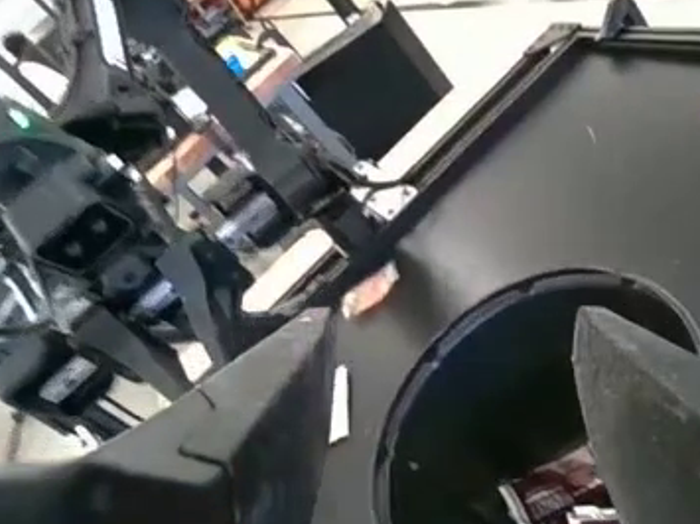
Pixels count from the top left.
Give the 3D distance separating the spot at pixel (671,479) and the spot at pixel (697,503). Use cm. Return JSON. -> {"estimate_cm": 0.6}
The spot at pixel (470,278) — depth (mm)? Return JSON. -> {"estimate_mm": 619}
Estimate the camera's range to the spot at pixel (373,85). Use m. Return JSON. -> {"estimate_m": 2.803}
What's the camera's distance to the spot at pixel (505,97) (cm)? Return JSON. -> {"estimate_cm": 79.7}
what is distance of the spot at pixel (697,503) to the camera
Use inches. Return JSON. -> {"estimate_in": 2.8}
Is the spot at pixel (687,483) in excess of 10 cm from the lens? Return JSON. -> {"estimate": false}
